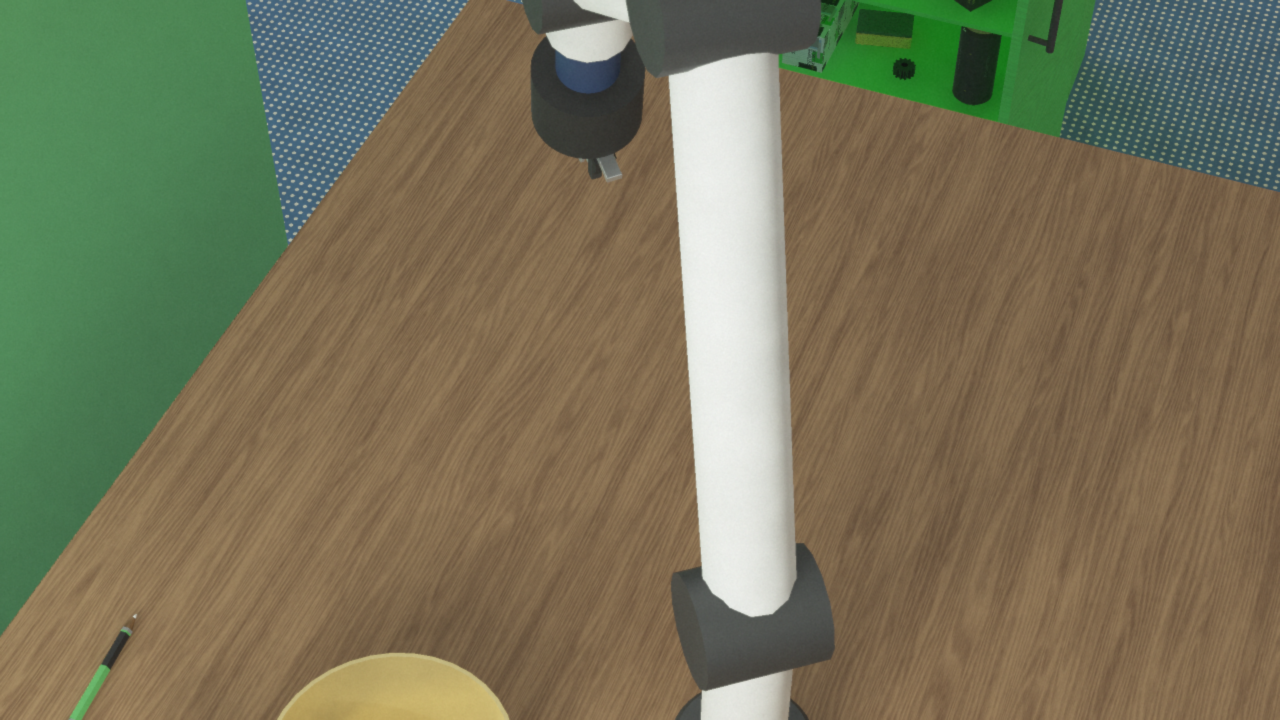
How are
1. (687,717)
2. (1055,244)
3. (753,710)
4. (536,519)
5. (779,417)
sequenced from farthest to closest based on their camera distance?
(1055,244) > (536,519) > (687,717) > (753,710) > (779,417)

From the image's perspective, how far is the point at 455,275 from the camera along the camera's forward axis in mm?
1832

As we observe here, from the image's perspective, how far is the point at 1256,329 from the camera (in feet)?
5.863

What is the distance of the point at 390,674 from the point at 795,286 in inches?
22.14

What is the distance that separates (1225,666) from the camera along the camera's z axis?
1549 mm

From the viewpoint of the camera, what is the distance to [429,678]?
1.455 m

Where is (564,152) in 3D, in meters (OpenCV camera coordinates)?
(-0.055, -0.150, 1.489)

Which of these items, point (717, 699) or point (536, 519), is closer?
point (717, 699)

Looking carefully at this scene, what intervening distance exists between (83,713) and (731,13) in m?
0.773

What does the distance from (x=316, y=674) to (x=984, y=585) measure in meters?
0.517

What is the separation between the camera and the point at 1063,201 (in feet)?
6.226

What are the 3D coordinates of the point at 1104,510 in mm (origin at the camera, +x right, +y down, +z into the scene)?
(372, 121, 1651)

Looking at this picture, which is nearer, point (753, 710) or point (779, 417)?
point (779, 417)

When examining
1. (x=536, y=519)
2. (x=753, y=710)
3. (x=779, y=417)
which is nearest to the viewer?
(x=779, y=417)

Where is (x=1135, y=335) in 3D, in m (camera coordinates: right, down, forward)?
(0.429, -0.021, 1.782)

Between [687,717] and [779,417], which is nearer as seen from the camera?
[779,417]

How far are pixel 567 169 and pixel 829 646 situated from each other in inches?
28.42

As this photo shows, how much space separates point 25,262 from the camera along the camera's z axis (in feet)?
6.535

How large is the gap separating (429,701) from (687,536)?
26.7cm

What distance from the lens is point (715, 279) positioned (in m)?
1.176

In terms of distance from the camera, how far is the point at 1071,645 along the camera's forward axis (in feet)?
5.124

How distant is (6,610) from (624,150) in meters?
0.813

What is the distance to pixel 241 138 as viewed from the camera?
7.691 ft
